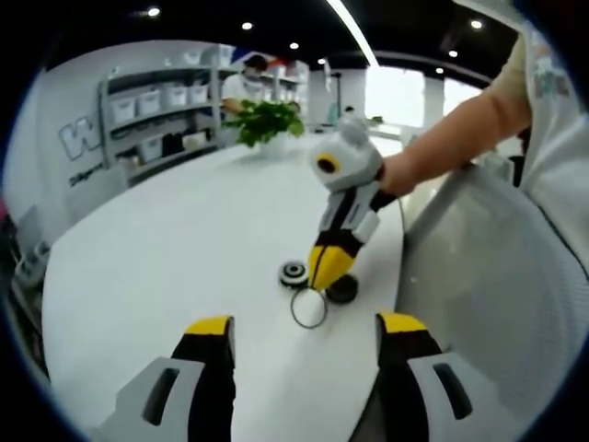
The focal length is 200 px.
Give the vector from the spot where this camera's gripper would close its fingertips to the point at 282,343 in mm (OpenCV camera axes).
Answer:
(-24, 71, 73)

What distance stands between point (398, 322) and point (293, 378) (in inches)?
5.31

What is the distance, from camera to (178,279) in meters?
0.26

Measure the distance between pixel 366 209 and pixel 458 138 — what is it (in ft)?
0.66

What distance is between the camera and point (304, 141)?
134.8cm

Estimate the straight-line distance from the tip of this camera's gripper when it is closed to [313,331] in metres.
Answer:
0.11

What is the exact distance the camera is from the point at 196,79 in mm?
1853

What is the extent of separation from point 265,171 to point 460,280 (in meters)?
0.69

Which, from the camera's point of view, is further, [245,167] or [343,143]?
[245,167]

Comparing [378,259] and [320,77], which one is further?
[320,77]

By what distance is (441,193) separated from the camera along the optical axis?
0.29 metres

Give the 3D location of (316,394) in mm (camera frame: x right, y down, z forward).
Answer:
(14, 163, 137)

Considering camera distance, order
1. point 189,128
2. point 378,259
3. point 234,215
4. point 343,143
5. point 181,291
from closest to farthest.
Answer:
point 343,143 → point 181,291 → point 378,259 → point 234,215 → point 189,128

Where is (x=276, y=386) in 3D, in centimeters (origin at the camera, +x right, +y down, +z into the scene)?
(-2.5, 15.9, 14.5)

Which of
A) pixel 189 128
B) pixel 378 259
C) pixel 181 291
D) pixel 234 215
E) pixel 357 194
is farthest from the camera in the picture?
pixel 189 128

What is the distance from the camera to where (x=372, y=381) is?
14.3 cm

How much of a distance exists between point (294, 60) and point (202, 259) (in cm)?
477.9

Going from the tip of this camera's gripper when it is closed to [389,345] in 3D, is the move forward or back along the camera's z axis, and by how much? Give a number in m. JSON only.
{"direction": "back", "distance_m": 0.043}

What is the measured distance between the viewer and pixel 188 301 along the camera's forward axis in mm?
229

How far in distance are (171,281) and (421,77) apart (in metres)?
5.92

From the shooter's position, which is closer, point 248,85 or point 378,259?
point 378,259

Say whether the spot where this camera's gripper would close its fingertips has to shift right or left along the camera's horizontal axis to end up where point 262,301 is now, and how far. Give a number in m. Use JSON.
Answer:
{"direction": "left", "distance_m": 0.054}

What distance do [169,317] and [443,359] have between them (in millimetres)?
291

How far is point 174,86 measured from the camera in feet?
5.45

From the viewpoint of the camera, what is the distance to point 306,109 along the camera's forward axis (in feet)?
13.92

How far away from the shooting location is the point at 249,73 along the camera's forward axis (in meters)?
1.27

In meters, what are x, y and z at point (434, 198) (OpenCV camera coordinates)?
(0.246, -0.051, 0.299)
